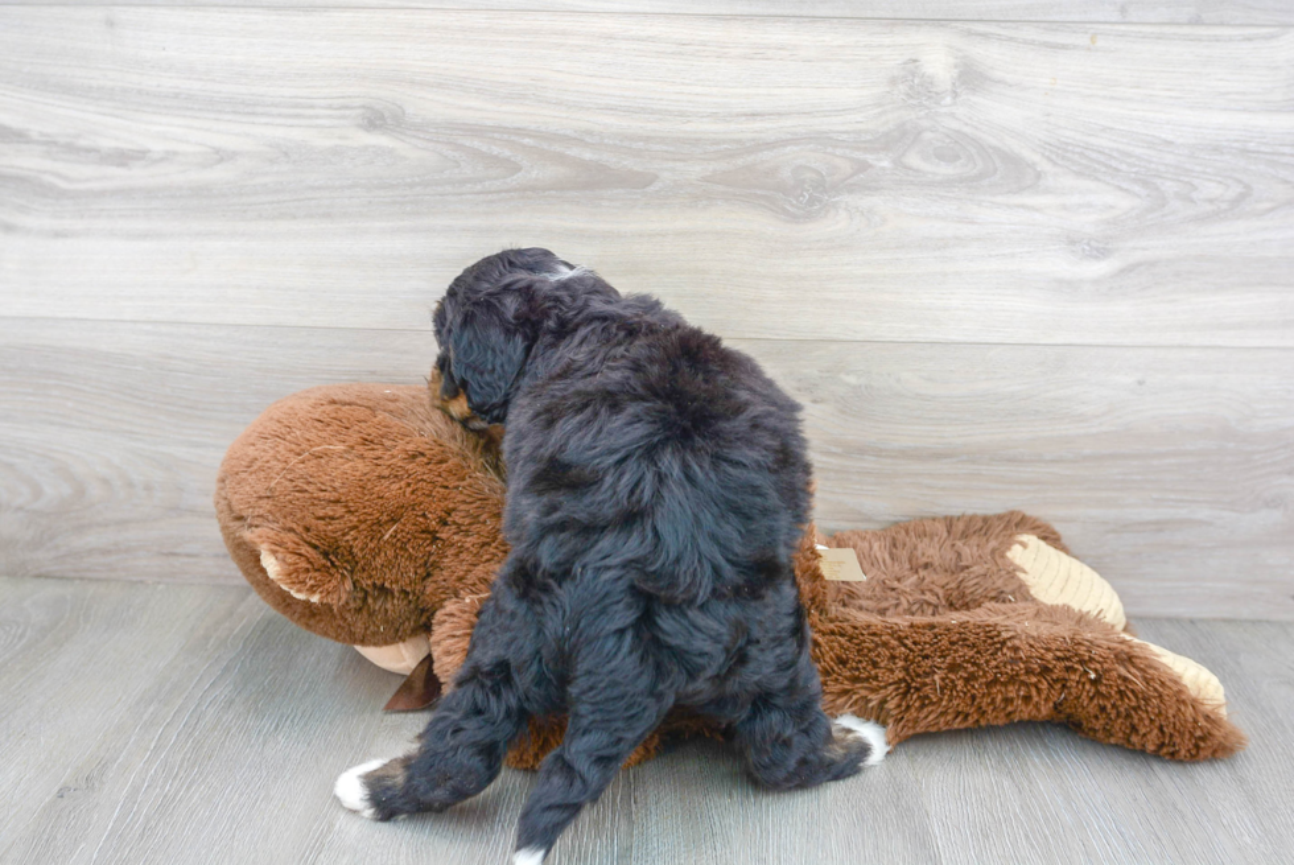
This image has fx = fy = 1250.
Operator: Determine the length of the brown plush toy near [881, 622]. (Unit: m)
Robot: 0.650
Operator: Tell me the distance from the viewpoint to the brown plush toy near [881, 622]. (Unit: m)
Robot: 0.815
